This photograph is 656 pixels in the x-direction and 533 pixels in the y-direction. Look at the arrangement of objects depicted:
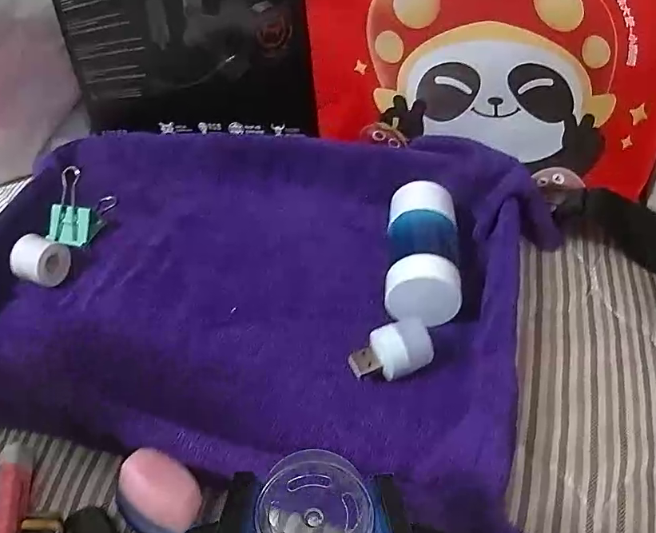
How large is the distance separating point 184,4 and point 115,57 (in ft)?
0.27

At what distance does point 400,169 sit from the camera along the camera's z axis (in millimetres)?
290

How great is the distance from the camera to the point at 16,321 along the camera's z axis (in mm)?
262

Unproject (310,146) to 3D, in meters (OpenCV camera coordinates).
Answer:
(-0.011, -0.076, 0.304)

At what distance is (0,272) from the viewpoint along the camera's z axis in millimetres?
281

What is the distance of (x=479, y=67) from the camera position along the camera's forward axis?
0.26 meters

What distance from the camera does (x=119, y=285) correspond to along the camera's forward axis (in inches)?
10.76

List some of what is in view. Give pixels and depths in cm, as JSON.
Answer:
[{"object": "pink-and-blue eraser", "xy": [159, 495], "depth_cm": 15.4}, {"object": "red pen", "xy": [11, 523], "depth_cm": 16.3}]

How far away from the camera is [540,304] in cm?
25.0

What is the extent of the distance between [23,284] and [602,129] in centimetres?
38.2

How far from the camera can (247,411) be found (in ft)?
0.69

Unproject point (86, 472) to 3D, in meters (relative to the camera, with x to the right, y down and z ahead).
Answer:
(-0.113, 0.091, 0.193)

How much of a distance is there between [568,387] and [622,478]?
0.172 ft

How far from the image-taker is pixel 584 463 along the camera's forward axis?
0.18 meters

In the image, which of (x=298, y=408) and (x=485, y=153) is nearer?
(x=298, y=408)

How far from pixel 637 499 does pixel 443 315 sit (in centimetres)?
12.7

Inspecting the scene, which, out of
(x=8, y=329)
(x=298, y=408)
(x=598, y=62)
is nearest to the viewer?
(x=298, y=408)

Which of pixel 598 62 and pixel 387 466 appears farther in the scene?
pixel 598 62
